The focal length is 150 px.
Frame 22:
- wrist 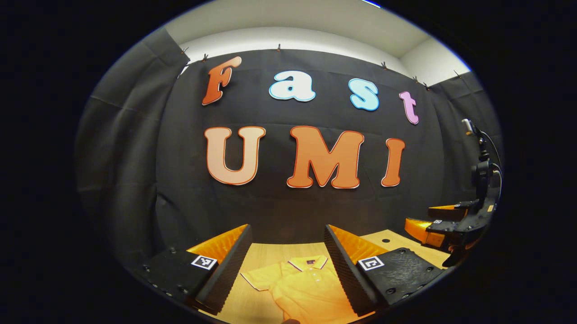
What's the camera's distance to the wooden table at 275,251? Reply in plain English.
The camera is separated from the wooden table at 275,251 by 62.3 cm.
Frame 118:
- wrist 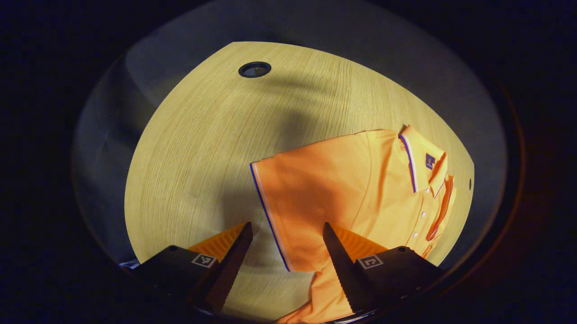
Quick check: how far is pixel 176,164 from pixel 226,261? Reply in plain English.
The real-world distance between pixel 176,164 and pixel 226,261 is approximately 15.1 cm.
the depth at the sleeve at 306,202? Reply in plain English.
The distance between the lens and the sleeve at 306,202 is 15.1 cm.
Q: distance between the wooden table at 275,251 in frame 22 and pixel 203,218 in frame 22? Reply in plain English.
The real-world distance between the wooden table at 275,251 in frame 22 and pixel 203,218 in frame 22 is approximately 45.1 cm.
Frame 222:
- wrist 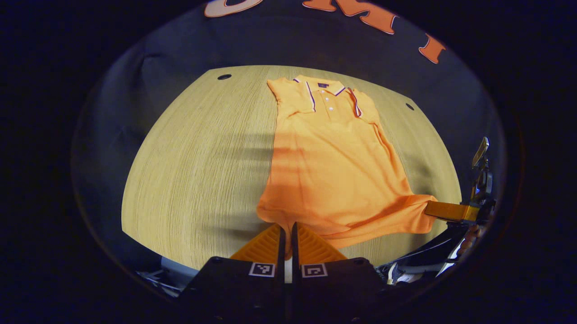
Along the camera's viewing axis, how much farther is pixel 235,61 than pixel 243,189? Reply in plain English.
The camera's distance to pixel 235,61 is greater than its distance to pixel 243,189 by 25.8 cm.
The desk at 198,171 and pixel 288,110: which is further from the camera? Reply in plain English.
Of the desk at 198,171 and pixel 288,110, the camera is farther from pixel 288,110.
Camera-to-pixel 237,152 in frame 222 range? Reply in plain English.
Pixel 237,152 in frame 222 is at a depth of 25.3 cm.
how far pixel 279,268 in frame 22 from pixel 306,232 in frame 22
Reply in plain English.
Between pixel 279,268 in frame 22 and pixel 306,232 in frame 22, the distance is 30.0 cm.
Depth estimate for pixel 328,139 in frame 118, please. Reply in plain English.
The camera depth at pixel 328,139 in frame 118 is 17.2 cm.
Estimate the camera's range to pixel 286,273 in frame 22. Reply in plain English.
Pixel 286,273 in frame 22 sits 42.4 cm from the camera.
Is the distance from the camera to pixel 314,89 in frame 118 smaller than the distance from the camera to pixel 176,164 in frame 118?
no
